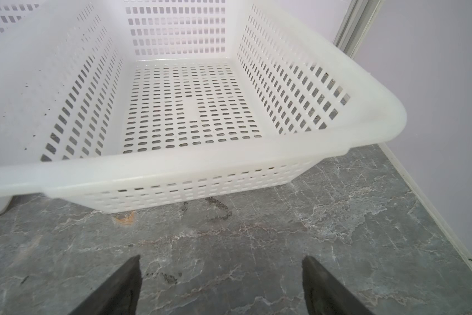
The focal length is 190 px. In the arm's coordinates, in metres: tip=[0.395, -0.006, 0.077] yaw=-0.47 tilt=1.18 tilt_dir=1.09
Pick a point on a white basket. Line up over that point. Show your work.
White basket: pixel (200, 91)
Spot straight below the gripper: (216, 290)
Error right in the picture ~ -0.028 m
Error up in the picture ~ 0.247 m
Picture right, in the arm's axes = (cos(yaw), sin(yaw)) = (cos(-0.47), sin(-0.47)) = (0.892, -0.453)
Picture up, in the arm's axes = (-sin(yaw), cos(yaw)) = (0.453, 0.892)
Move = error right * picture right + error up * picture up = -0.028 * (0.892, -0.453) + 0.247 * (0.453, 0.892) = (0.087, 0.233) m
New position = tip + move = (0.395, -0.006) + (0.087, 0.233) = (0.482, 0.227) m
Distance to move = sqrt(0.087**2 + 0.233**2) = 0.249 m
Lined up already (within 0.02 m)? 0.249 >= 0.02, so no
